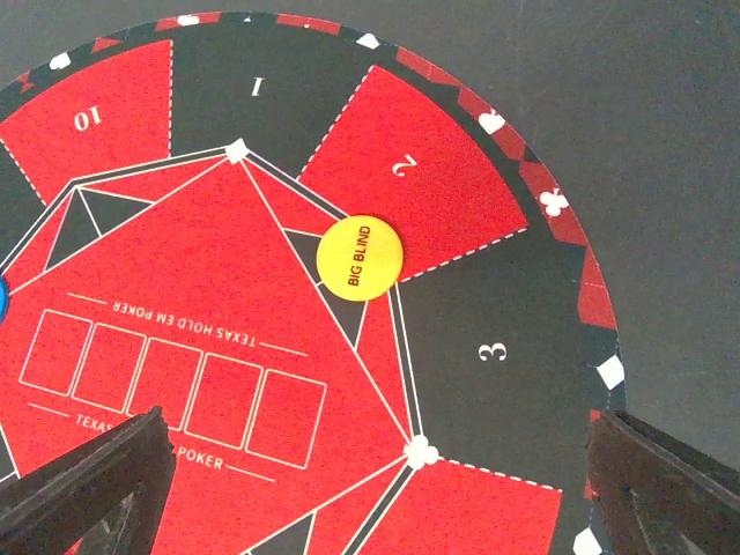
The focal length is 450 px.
Question: how far left-right is the yellow button relative to the hand
Give it in cm. Reply in plain English.
Answer: Maybe 0.8 centimetres left.

Question: Is the yellow button still farther away than 7 centimetres along the line the tool tip is pointing? Yes or no?
Answer: yes

